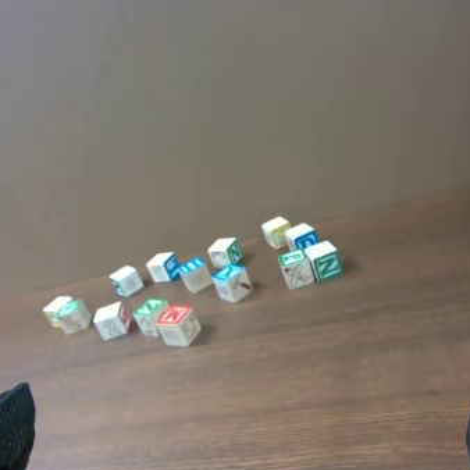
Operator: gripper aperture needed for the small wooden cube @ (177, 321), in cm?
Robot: 4.3 centimetres.
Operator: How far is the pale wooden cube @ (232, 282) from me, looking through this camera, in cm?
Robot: 50.2 centimetres.
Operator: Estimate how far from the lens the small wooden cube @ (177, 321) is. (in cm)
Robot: 45.5 centimetres.
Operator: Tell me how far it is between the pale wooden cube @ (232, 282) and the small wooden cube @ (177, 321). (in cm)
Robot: 8.0 centimetres.
